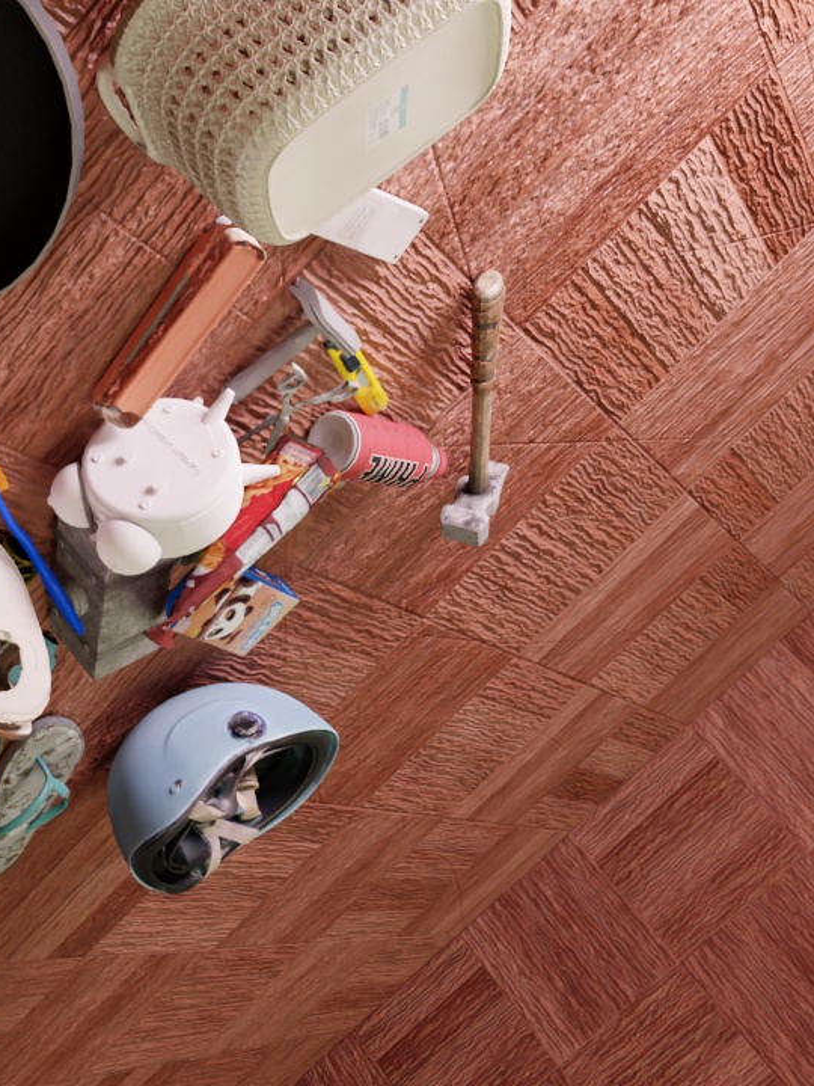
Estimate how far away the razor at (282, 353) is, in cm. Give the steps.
Opposite edges: (225, 388), (356, 332)
Physical size parallel to the image plane ≈ 11.9 cm
Size in pixels = sqrt((356 - 225)^2 + (388 - 332)^2) = 142 px
Focal length ≈ 1380 px
Distance = focal length * physical size / size in pixels = 1380 * 11.9 / 142 = 115.6 cm
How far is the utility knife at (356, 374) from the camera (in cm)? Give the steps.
Opposite edges: (327, 342), (372, 415)
Physical size parallel to the image plane ≈ 7.8 cm
Size in pixels = sqrt((372 - 327)^2 + (415 - 342)^2) = 86 px
Distance = focal length * physical size / size in pixels = 1380 * 7.8 / 86 = 125.2 cm
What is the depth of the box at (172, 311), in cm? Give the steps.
Opposite edges: (243, 231), (106, 422)
Physical size parallel to the image plane ≈ 17.9 cm
Size in pixels = sqrt((243 - 106)^2 + (422 - 231)^2) = 235 px
Distance = focal length * physical size / size in pixels = 1380 * 17.9 / 235 = 105.1 cm
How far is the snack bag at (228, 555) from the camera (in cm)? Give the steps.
Opposite edges: (320, 450), (144, 634)
Physical size parallel to the image plane ≈ 21.2 cm
Size in pixels = sqrt((320 - 144)^2 + (634 - 450)^2) = 255 px
Distance = focal length * physical size / size in pixels = 1380 * 21.2 / 255 = 114.7 cm
